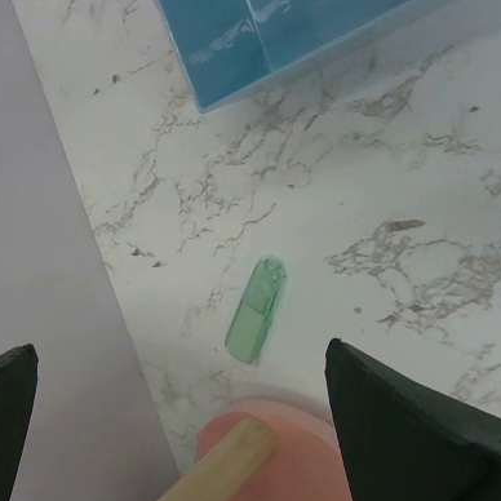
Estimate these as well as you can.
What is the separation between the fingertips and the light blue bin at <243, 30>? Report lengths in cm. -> 19.9 cm
